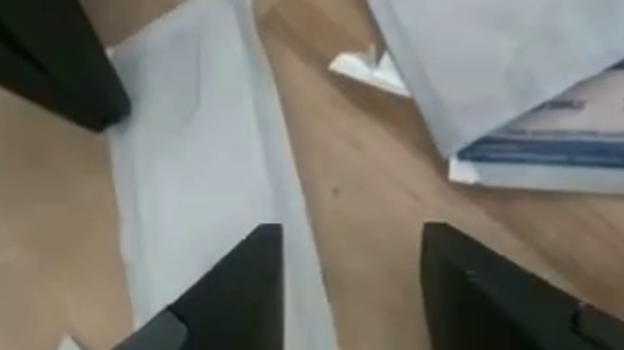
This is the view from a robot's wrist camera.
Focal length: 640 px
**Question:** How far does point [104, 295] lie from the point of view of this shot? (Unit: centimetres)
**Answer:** It's about 15.4 centimetres away.

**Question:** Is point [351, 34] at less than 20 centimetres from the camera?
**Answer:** yes

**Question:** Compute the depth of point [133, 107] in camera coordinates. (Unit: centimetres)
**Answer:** 15.8 centimetres or so.

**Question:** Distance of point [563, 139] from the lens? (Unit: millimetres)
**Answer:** About 104 millimetres from the camera.

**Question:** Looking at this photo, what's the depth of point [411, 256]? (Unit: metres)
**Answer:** 0.116 metres or so.

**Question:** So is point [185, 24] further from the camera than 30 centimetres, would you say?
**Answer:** no

